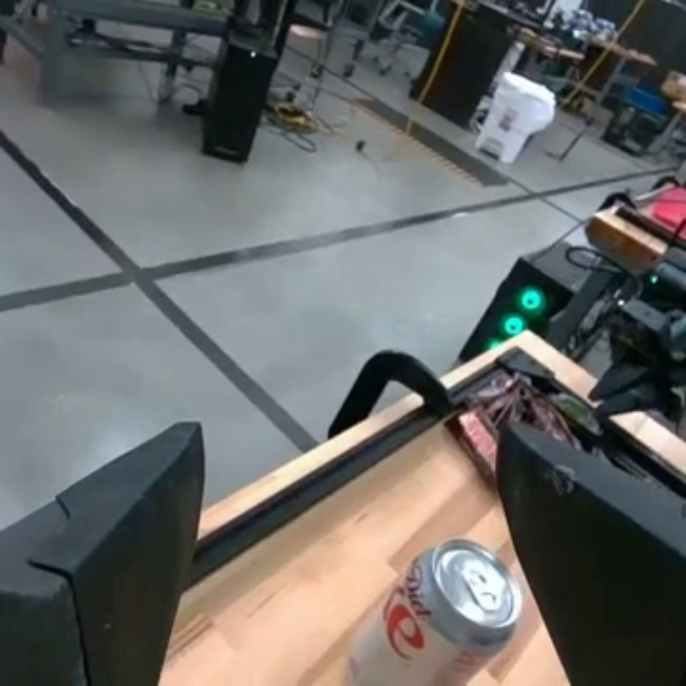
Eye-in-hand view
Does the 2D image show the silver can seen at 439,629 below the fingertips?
Yes.
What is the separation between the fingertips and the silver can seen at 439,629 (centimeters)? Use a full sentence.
The distance from the fingertips to the silver can seen at 439,629 is 26.1 cm.
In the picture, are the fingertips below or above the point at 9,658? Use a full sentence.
In the picture, the fingertips are above the point at 9,658.
